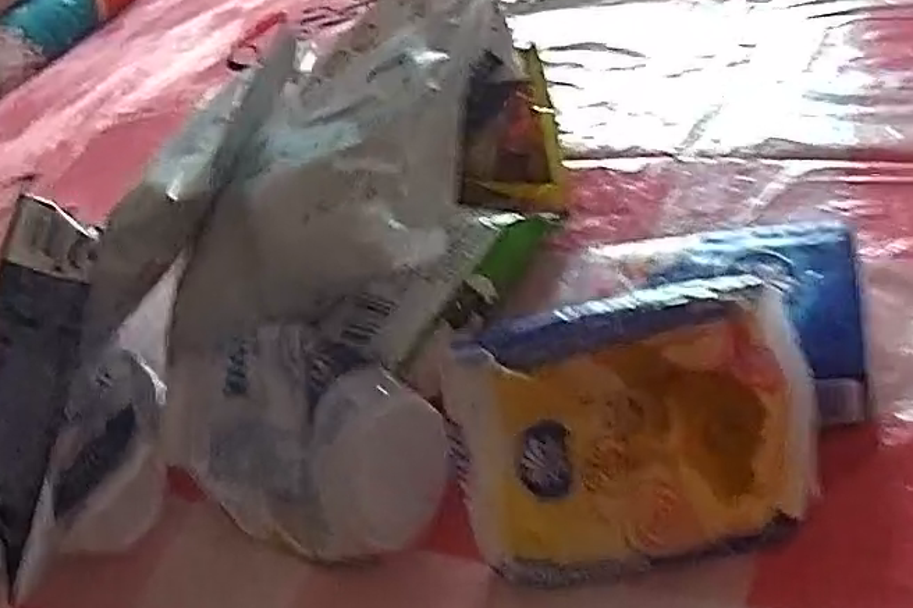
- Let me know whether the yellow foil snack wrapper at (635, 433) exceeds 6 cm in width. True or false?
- True.
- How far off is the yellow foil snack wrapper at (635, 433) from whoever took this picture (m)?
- Approx. 0.182 m.
